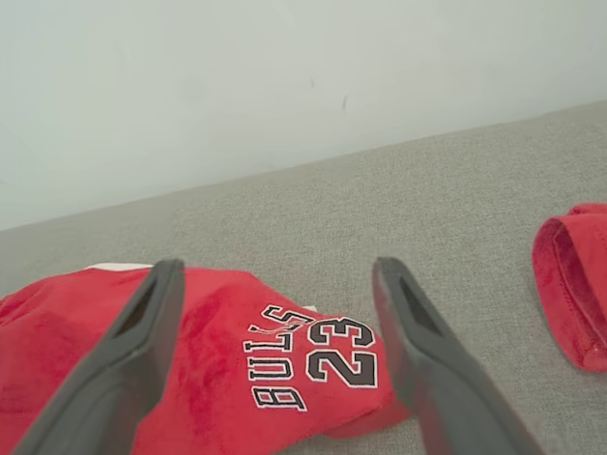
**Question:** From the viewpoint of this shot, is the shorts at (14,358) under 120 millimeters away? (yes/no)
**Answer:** No.

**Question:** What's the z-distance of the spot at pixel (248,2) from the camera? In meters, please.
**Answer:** 0.547 meters.

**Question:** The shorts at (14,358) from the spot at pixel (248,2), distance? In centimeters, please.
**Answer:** 45.9 centimeters.

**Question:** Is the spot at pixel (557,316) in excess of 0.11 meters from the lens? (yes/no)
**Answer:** Yes.

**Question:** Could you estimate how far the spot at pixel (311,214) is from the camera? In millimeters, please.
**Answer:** 393 millimeters.

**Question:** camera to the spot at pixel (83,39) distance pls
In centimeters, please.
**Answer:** 59.2 centimeters.

